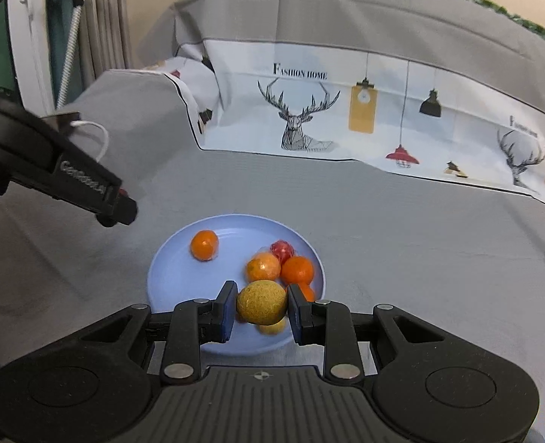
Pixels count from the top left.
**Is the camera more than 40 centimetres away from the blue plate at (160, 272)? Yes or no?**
No

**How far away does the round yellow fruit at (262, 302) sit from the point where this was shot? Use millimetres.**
~123 millimetres

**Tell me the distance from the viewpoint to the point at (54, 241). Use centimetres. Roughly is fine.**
~26 centimetres

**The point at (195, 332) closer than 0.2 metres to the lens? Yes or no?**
Yes

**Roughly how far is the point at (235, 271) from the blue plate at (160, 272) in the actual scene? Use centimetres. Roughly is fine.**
~9 centimetres

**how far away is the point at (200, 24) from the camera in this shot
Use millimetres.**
~566 millimetres

